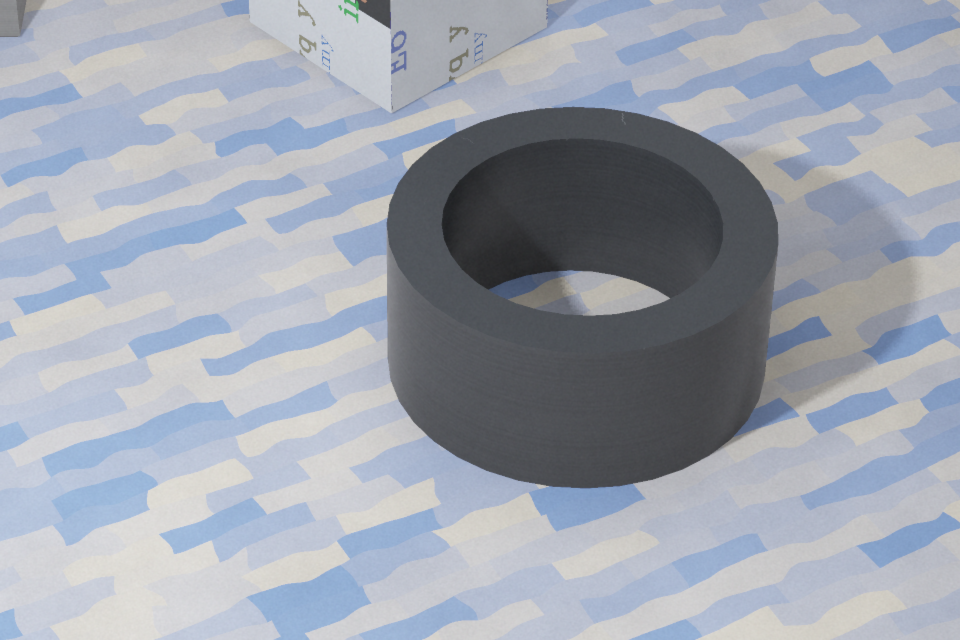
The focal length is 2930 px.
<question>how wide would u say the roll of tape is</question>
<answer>10.3 centimetres.</answer>
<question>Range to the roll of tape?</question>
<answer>75.3 centimetres.</answer>
